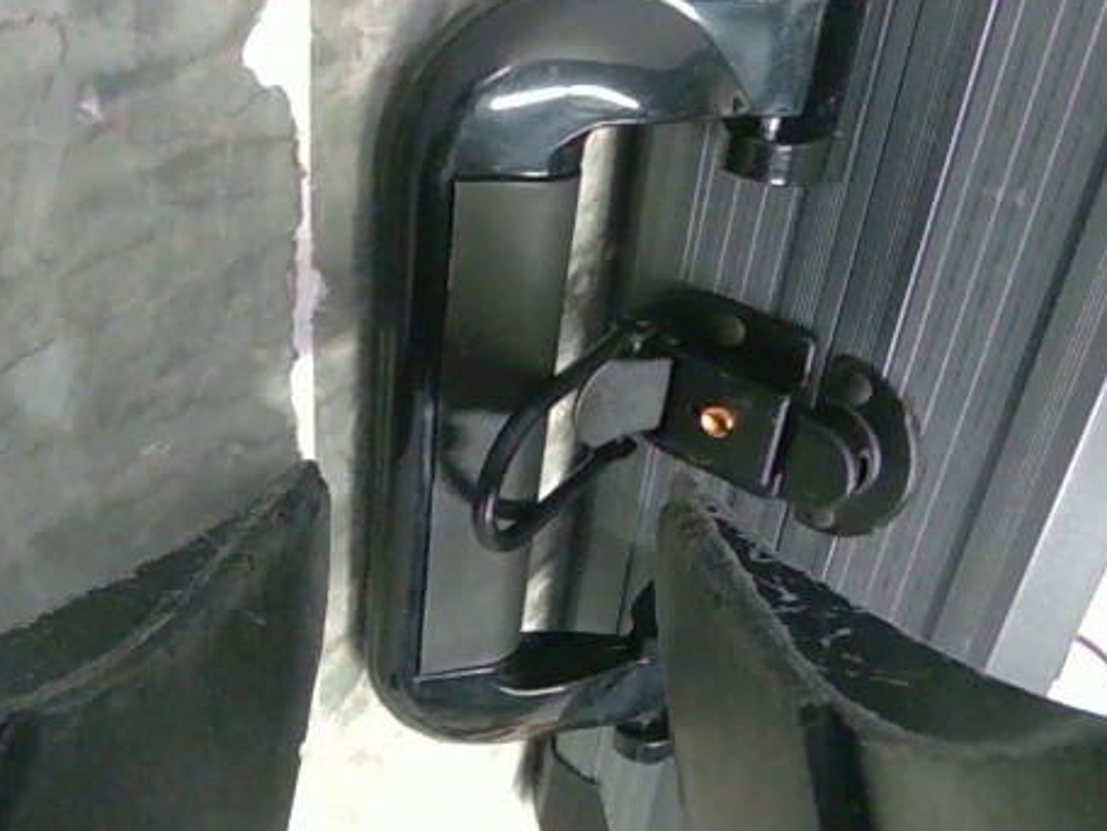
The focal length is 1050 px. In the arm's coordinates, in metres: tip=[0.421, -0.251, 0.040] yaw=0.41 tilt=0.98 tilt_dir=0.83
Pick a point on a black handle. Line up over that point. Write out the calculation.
Black handle: at (593, 54)
Spot straight below the gripper: (433, 458)
Offset right in the picture ≈ 0.021 m
Offset up in the picture ≈ 0.056 m
Picture right, in the arm's axes = (cos(yaw), sin(yaw)) = (cos(0.41), sin(0.41)) = (0.917, 0.399)
Picture up, in the arm's axes = (-sin(yaw), cos(yaw)) = (-0.399, 0.917)
Move = offset right * picture right + offset up * picture up = 0.021 * (0.917, 0.399) + 0.056 * (-0.399, 0.917) = (-0.003, 0.060) m
Target = tip + move = (0.421, -0.251) + (-0.003, 0.060) = (0.418, -0.191) m
Distance to move = sqrt((-0.003)^2 + 0.060^2) = 0.060 m
Lined up before the move (within 0.02 m)? 0.060 >= 0.02, so no
